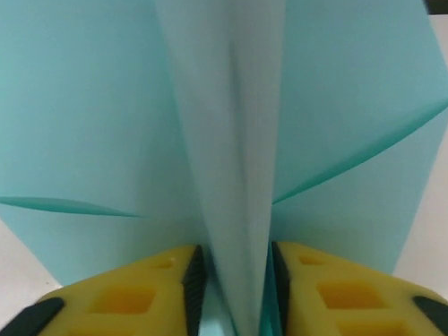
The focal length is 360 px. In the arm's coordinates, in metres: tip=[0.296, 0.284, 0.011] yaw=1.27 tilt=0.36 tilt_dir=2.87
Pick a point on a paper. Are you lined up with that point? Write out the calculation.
Paper: at (142, 33)
Spot straight below the gripper: (236, 261)
Gap right in the image ~ -0.022 m
Gap up in the image ~ 0.059 m
Image right, in the arm's axes = (cos(yaw), sin(yaw)) = (cos(1.27), sin(1.27)) = (0.296, 0.955)
Image up, in the arm's axes = (-sin(yaw), cos(yaw)) = (-0.955, 0.296)
Move = gap right * image right + gap up * image up = -0.022 * (0.296, 0.955) + 0.059 * (-0.955, 0.296) = (-0.063, -0.004) m
Goal = tip + move = (0.296, 0.284) + (-0.063, -0.004) = (0.233, 0.280) m
Distance to move = sqrt((-0.063)**2 + (-0.004)**2) = 0.063 m
Lined up (within 0.02 m)? 0.063 >= 0.02, so no
